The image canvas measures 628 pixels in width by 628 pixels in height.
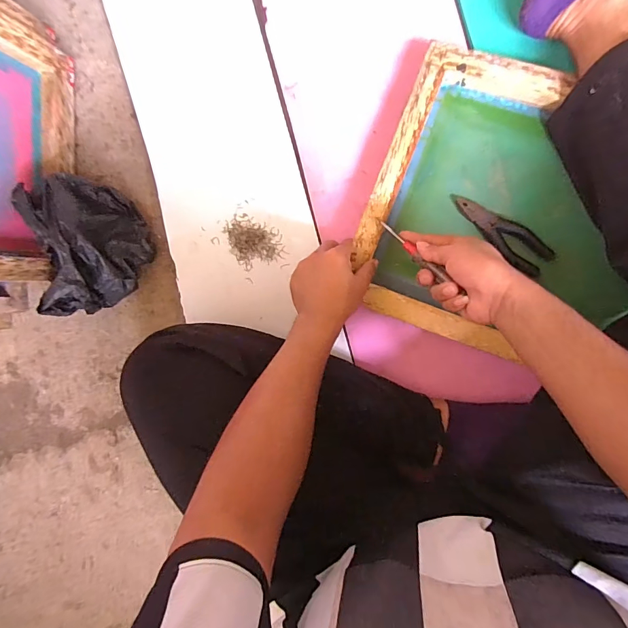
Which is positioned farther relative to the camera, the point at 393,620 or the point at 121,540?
the point at 121,540

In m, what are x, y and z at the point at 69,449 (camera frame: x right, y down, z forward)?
(-0.421, 0.230, 0.660)

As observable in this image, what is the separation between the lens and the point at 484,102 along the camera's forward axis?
54.1 cm

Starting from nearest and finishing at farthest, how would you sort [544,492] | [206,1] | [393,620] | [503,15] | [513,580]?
1. [393,620]
2. [513,580]
3. [544,492]
4. [503,15]
5. [206,1]

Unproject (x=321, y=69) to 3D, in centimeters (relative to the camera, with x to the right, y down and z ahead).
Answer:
(1.0, -36.9, 57.5)

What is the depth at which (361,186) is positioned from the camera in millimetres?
571

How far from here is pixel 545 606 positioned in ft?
1.02

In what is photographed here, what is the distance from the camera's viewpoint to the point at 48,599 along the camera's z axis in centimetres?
68.1

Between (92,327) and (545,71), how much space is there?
30.03 inches

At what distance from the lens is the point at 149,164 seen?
615 millimetres

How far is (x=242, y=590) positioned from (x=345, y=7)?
724 mm

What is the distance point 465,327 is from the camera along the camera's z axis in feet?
1.77

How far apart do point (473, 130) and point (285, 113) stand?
271mm

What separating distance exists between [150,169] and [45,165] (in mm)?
160

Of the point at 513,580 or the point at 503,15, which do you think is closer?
the point at 513,580

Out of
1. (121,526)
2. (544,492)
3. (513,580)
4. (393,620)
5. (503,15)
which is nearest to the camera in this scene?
(393,620)

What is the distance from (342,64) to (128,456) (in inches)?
28.14

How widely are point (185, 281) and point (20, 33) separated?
41.3 centimetres

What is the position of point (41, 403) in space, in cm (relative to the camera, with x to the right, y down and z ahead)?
(-47.7, 15.4, 66.5)

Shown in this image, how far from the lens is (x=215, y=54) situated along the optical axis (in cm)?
59.2

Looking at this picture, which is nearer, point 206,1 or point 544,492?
point 544,492

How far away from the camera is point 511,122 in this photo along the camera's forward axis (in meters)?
0.54

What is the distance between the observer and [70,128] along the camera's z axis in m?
0.60
